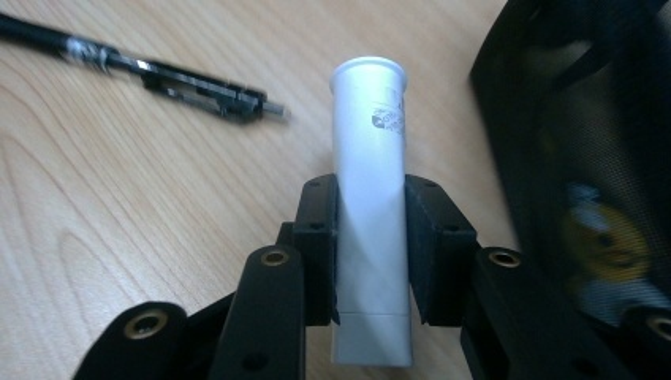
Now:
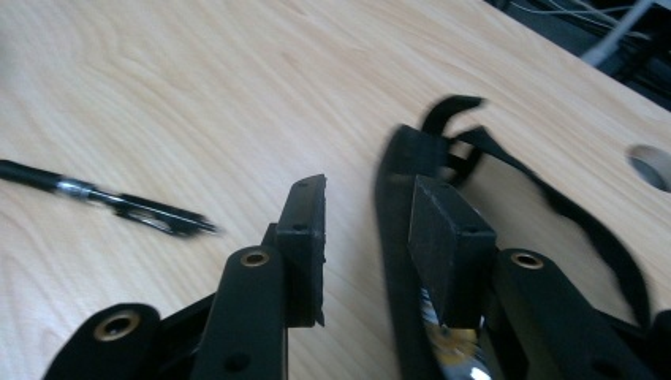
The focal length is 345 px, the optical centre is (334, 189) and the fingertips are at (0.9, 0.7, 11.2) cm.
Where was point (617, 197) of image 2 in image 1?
out of view
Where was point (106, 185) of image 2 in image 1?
[129, 49]
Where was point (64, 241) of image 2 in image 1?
[79, 120]
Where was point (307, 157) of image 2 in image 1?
[392, 32]
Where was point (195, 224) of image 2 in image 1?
[252, 104]
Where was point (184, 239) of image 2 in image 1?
[239, 125]
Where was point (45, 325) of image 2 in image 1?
[62, 225]
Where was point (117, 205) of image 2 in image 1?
[145, 75]
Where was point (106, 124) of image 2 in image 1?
out of view
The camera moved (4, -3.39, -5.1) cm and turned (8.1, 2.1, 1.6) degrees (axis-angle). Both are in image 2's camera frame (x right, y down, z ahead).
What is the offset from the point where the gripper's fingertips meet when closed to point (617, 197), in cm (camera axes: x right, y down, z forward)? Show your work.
Match in image 1: out of view, so can't triangulate
Depth by eye ≈ 25.8 cm
Right of the camera ≈ 21.4 cm
Down from the camera ≈ 0.6 cm
Offset = (right, down, depth) - fingertips = (21.4, 0.6, 25.8) - (0.9, 0.7, 11.2) = (20.5, -0.1, 14.6) cm
Is that point where the fingertips would close? no
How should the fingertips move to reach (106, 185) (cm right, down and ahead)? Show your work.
Match in image 1: (129, 49)
Lens distortion: small
Without the rotation = (129, 49) rotated by (-8.1, -2.1, -1.6) degrees = (118, 106)
Parallax in y = 106 - 185 = -79 px
Pixels from centre = 106 - 189 = -83 px
Depth = (focal length * move down - pixels from centre * move ahead) / parallax = (345 * (-3.39) - (-83) * (-5.1)) / (-79) = (-1169.55 - 423.3) / (-79) = -1592.85 / (-79) = 20.2 cm
Right of the camera = (x - centre x) * depth / focal length = (106 - 334) * 20.2 / 345 = -13.3 cm
Down from the camera = (y - centre y) * depth / focal length = (185 - 189) * 20.2 / 345 = -0.2 cm
Offset = (right, down, depth) - fingertips = (-13.3, -0.2, 20.2) - (0.9, 0.7, 11.2) = (-14.2, -0.9, 9.0) cm
Is that point where the fingertips would close? no
